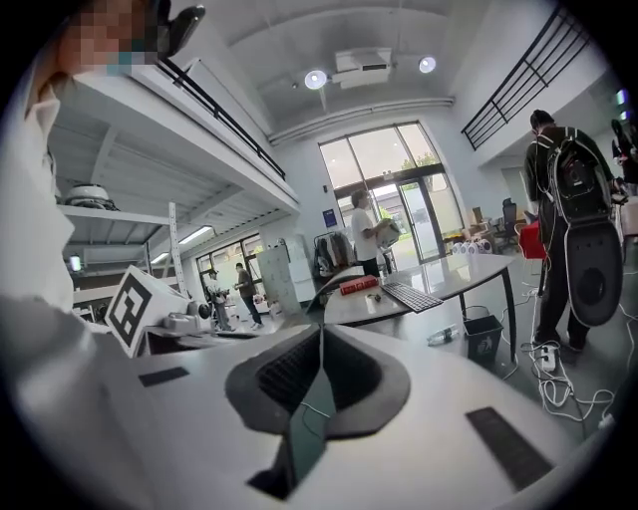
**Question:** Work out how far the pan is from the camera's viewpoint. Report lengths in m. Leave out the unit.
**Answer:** No pan in this image.

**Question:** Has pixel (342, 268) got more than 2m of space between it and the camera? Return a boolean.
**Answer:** True

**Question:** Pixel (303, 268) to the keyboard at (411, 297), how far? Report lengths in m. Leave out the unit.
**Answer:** 3.04

